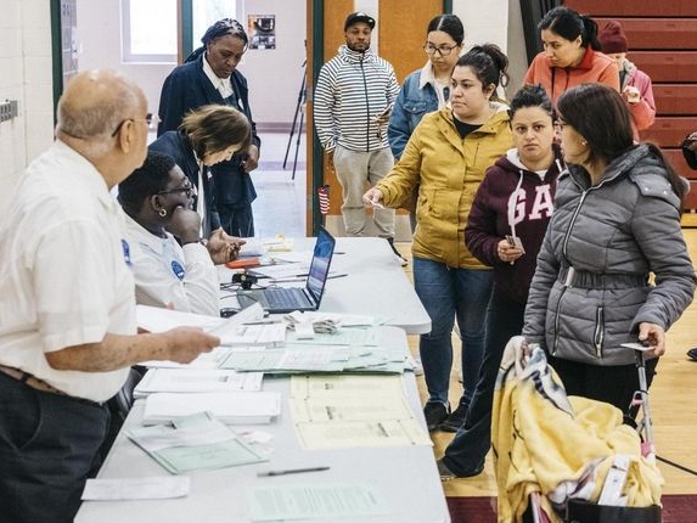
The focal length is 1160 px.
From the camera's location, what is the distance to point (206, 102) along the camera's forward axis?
590cm

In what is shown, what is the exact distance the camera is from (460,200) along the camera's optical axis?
437cm

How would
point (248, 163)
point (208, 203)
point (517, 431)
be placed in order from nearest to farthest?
1. point (517, 431)
2. point (208, 203)
3. point (248, 163)

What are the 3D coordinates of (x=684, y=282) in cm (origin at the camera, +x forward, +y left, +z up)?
(316, -91, -6)

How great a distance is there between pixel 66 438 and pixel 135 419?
304 millimetres

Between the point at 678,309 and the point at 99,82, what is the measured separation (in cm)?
167

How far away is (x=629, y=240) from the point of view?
3191 mm

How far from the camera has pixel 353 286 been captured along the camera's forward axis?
4.18 metres

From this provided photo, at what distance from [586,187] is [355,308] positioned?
3.10ft

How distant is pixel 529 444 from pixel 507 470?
176 millimetres

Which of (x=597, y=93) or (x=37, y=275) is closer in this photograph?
(x=37, y=275)

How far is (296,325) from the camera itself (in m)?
3.52

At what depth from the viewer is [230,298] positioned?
4.00 meters

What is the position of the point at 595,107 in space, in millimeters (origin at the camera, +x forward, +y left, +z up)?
(3164, -672, 419)

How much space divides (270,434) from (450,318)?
202cm

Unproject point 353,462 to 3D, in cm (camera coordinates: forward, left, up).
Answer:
(251, -1, -43)

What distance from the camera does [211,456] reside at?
2.54 meters

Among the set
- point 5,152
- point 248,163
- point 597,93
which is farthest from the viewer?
point 5,152

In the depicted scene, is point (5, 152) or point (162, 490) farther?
point (5, 152)

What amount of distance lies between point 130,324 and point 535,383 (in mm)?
940

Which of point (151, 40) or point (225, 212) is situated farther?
point (151, 40)

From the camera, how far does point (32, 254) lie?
226 centimetres

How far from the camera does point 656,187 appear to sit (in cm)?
315
